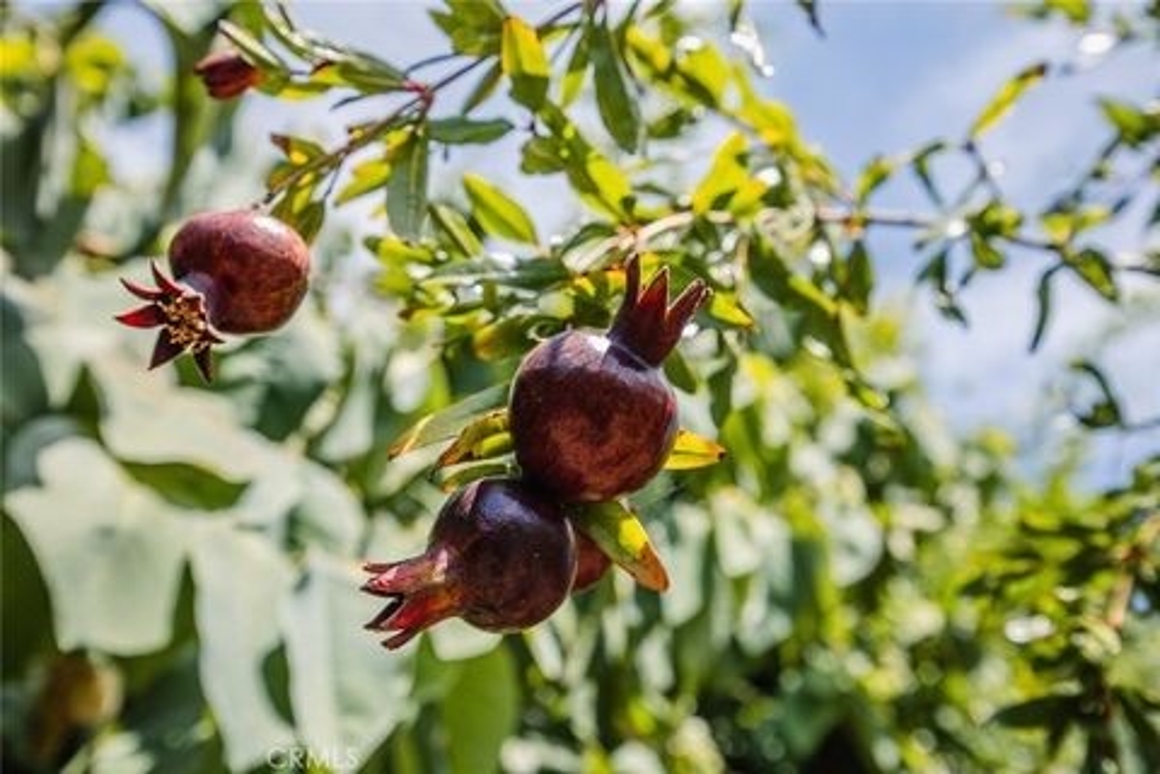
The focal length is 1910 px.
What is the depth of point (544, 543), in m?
0.48
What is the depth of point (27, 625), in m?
1.24
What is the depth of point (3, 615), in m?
1.22
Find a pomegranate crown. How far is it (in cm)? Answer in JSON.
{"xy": [172, 320], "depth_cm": 51.7}
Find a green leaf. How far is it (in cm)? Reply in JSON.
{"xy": [102, 550], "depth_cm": 110.4}
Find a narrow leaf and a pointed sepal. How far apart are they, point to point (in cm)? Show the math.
Narrow leaf: at (615, 93), depth ≈ 64.4 cm
Pointed sepal: at (653, 313), depth ≈ 50.1 cm
Gap across the image ≈ 8.0 cm
Depth gap = 64.4 - 50.1 = 14.3 cm
Distance = √(gap across the image² + depth gap²) = √(8.0² + 14.3²) = 16.4 cm
